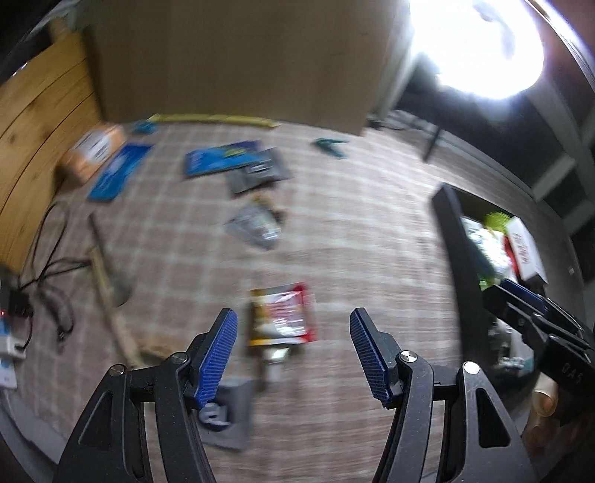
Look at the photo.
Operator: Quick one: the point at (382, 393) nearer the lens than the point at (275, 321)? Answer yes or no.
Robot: yes
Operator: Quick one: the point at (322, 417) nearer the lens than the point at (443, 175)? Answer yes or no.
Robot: yes
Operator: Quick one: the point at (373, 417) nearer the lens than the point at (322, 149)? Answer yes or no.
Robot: yes
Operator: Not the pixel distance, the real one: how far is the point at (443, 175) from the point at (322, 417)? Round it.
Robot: 48 centimeters
